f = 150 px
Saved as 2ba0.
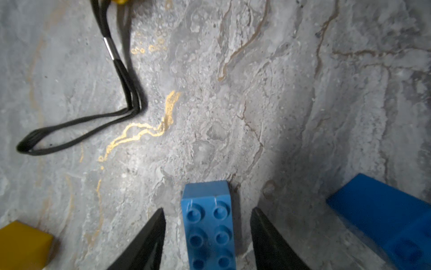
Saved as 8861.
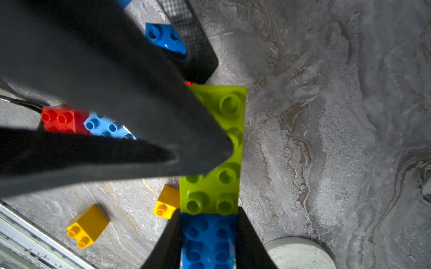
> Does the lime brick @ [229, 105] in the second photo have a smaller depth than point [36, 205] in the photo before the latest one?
Yep
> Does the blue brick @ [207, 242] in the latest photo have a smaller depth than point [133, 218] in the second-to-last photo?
Yep
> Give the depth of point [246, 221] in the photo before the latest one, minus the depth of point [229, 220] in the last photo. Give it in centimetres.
3.6
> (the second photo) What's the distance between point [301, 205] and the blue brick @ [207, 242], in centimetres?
16.4
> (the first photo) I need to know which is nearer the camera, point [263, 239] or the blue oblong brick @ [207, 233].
point [263, 239]
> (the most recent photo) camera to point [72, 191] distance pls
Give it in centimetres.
19.5
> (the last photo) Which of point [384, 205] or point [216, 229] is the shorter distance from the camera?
point [216, 229]
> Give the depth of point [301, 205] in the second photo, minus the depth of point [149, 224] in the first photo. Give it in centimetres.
11.4
